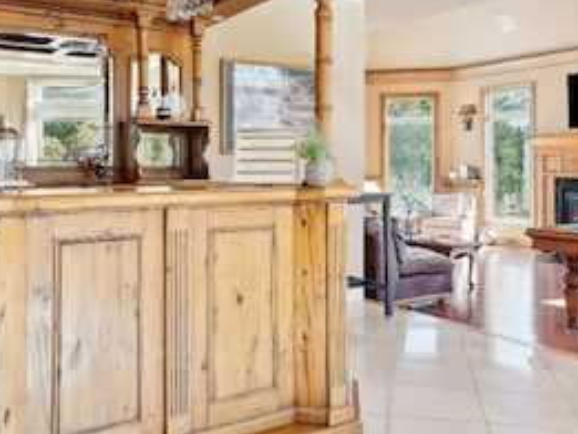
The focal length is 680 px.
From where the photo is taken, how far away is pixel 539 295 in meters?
6.77

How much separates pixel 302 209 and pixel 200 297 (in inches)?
21.8

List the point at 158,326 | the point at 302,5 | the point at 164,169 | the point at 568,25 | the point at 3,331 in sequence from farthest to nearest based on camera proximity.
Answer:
the point at 568,25 → the point at 302,5 → the point at 164,169 → the point at 158,326 → the point at 3,331

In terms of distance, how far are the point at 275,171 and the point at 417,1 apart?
5329 mm

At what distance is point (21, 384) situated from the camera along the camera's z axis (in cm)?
209

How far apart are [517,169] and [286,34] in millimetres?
6386

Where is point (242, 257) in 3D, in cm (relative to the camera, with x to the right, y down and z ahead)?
(-18, 15, 260)

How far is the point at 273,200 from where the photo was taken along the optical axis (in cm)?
264

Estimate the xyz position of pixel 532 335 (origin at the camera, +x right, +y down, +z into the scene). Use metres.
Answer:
(1.77, 0.84, 5.09)

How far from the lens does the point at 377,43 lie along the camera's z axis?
35.8 feet

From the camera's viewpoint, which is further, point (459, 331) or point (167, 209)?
point (459, 331)

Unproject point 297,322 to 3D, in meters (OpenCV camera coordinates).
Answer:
(0.03, 0.41, 2.78)

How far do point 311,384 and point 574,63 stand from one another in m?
8.39

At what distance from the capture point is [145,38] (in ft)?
13.9

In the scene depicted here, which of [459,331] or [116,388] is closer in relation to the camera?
[116,388]

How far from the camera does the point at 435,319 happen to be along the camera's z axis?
515cm

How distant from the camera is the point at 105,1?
3.93 metres

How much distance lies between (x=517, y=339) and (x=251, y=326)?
2.79 meters

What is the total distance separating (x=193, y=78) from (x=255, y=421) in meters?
2.57

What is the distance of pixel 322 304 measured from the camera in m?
2.78

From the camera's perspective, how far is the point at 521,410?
10.7 feet

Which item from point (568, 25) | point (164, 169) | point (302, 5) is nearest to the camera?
point (164, 169)
